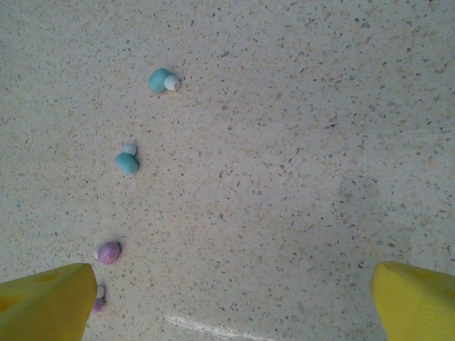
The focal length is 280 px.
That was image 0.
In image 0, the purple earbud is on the left.
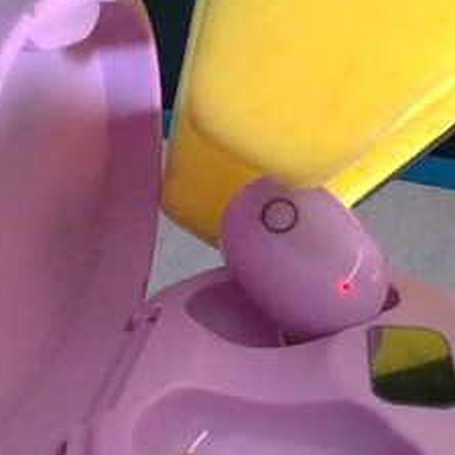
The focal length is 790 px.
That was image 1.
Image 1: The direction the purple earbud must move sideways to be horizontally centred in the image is left.
